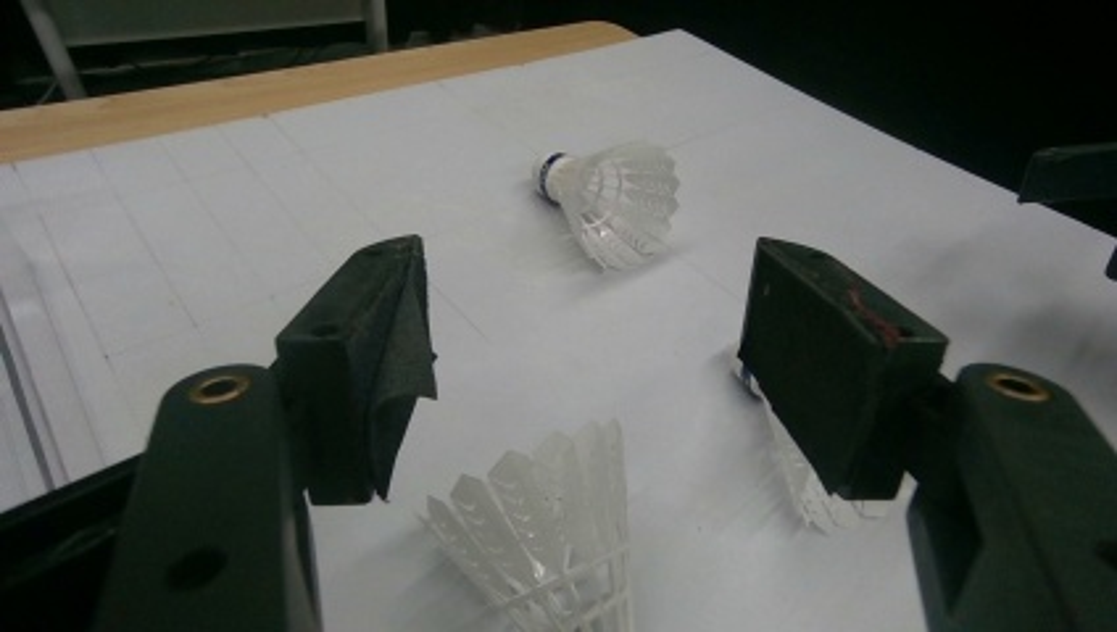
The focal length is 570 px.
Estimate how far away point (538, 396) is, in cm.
22.5
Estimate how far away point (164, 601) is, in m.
0.047
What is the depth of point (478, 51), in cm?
50.0
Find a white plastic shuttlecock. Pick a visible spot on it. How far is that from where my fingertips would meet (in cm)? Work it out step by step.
Where the fingertips would meet: at (584, 291), depth ≈ 10.8 cm
White plastic shuttlecock: at (528, 527), depth ≈ 14.0 cm
Forward = object depth − fingertip depth = 14.0 − 10.8 = 3.2 cm
Right of the fingertips ≈ -1.2 cm
Down from the fingertips ≈ 5.6 cm
Total distance = √(forward² + right² + down²) = √(3.2² + (-1.2)² + 5.6²) = 6.6 cm
